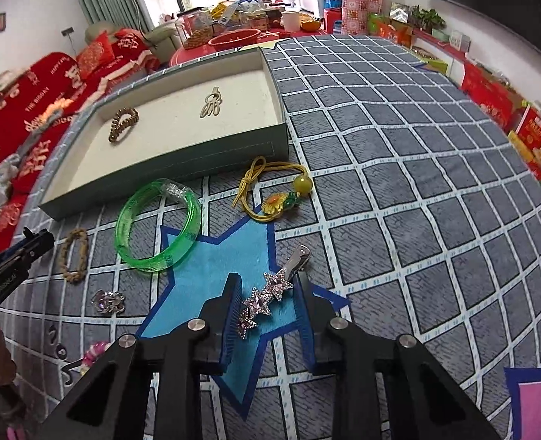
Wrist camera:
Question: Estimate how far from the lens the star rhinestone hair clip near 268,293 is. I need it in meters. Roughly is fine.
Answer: Looks like 0.12 meters.

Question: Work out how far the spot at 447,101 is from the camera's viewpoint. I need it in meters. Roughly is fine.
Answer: The spot at 447,101 sits about 0.21 meters away.

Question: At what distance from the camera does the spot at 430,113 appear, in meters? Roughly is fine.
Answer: Its depth is about 0.20 meters.

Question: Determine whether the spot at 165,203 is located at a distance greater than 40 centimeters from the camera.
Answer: no

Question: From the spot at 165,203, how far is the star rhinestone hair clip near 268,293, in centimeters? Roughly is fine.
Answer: It's about 11 centimeters.

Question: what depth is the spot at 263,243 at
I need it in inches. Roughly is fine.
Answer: Approximately 6 inches.

